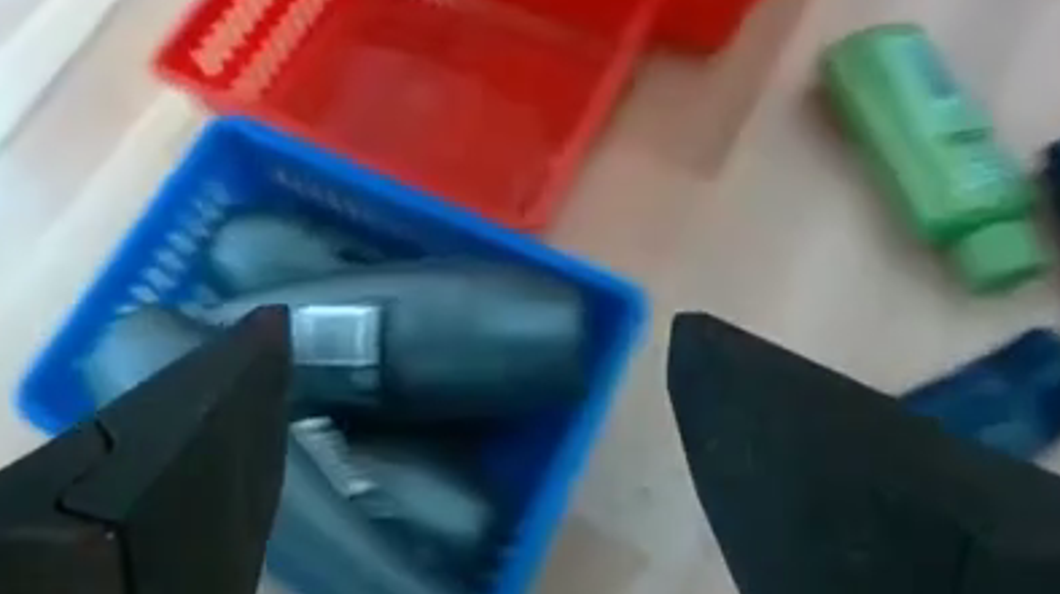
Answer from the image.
Suppose the length of the green bottle at (x=948, y=173) minus the length of the cap at (x=996, y=253) came out above zero. Must something have gone wrong?

no

Of the two upright gridlines in a rule-of-thirds overlay, which one, right or left, is more distant from the blue tray at (x=248, y=170)?

right

